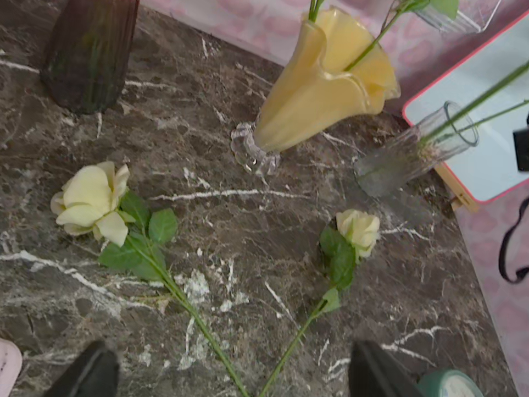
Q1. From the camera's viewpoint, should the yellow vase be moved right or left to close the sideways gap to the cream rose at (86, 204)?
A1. left

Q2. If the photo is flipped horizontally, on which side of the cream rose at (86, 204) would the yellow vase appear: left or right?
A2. left

